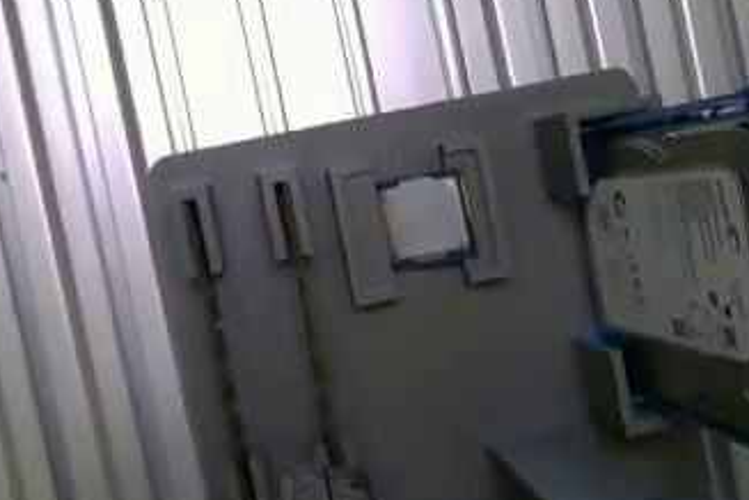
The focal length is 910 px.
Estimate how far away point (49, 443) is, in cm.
37.9
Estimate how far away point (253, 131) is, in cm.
37.9
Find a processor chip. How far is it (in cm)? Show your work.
Pixel: (424, 221)
Endpoints: (416, 176), (433, 262)
Size in pixels = sqrt((433 - 416)^2 + (262 - 176)^2) = 88 px
Real size: about 3.5 cm
Distance from the camera = focal length * real size / size in pixels = 910 * 3.5 / 88 = 36.2 cm
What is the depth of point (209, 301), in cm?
37.1
